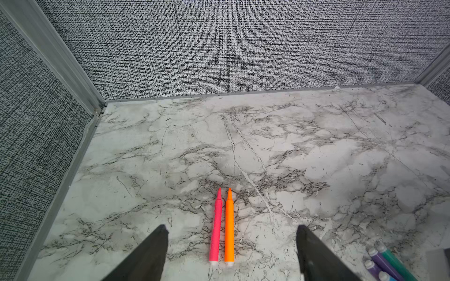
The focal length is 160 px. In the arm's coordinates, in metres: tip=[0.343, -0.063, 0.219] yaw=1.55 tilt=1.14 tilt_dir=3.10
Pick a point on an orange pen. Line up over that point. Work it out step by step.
Orange pen: at (228, 203)
Spot straight below the gripper: (225, 259)
Gap right in the picture ≈ 0.006 m
Gap up in the picture ≈ 0.084 m
Picture right, in the arm's axes = (cos(yaw), sin(yaw)) = (cos(1.55), sin(1.55)) = (0.021, 1.000)
Picture up, in the arm's axes = (-sin(yaw), cos(yaw)) = (-1.000, 0.021)
Move = gap right · picture right + gap up · picture up = 0.006 · (0.021, 1.000) + 0.084 · (-1.000, 0.021) = (-0.084, 0.008) m
Target = tip + move = (0.343, -0.063) + (-0.084, 0.008) = (0.259, -0.055) m
Distance to move = √((-0.084)² + 0.008²) = 0.084 m
Already lined up (within 0.02 m)? 0.084 ≥ 0.02, so no
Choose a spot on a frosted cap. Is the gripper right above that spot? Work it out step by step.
Frosted cap: at (372, 251)
Spot straight below the gripper: (225, 259)
Gap right in the picture ≈ 0.261 m
Gap up in the picture ≈ 0.011 m
Picture right, in the arm's axes = (cos(yaw), sin(yaw)) = (cos(1.55), sin(1.55)) = (0.021, 1.000)
Picture up, in the arm's axes = (-sin(yaw), cos(yaw)) = (-1.000, 0.021)
Move = gap right · picture right + gap up · picture up = 0.261 · (0.021, 1.000) + 0.011 · (-1.000, 0.021) = (-0.006, 0.261) m
Target = tip + move = (0.343, -0.063) + (-0.006, 0.261) = (0.337, 0.198) m
Distance to move = √((-0.006)² + 0.261²) = 0.261 m
Lined up (within 0.02 m)? 0.261 ≥ 0.02, so no
